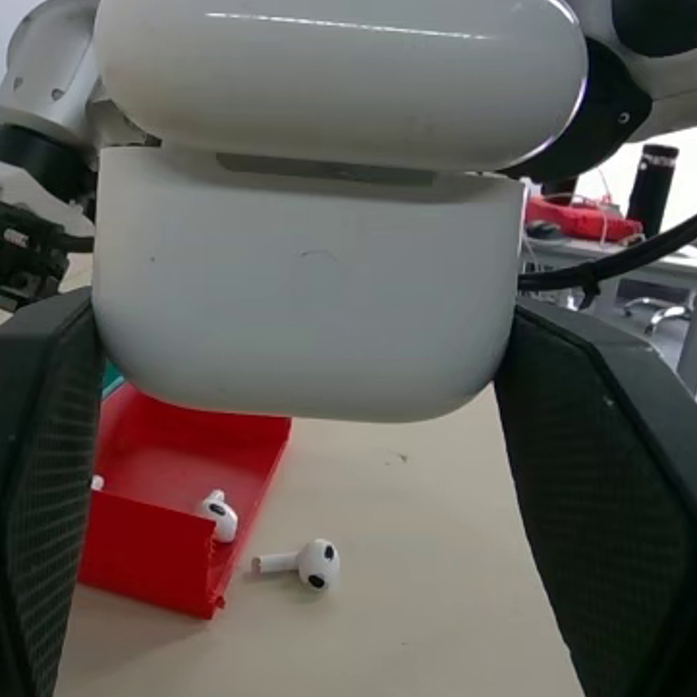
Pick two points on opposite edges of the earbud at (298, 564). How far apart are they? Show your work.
True size ≈ 3.5 cm
Edges: (253, 564), (338, 564)
Size in the image = 338 − 253 = 85 px
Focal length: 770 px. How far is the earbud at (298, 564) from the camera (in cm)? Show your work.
Depth = focal length × true size ÷ size in the image = 770 × 3.5 ÷ 85 = 31.7 cm
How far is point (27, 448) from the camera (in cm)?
6.6
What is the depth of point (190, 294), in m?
0.087
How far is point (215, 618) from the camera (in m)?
0.284
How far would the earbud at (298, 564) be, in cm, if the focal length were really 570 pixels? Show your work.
Depth = focal length × true size ÷ size in the image = 570 × 3.5 ÷ 85 = 23.5 cm
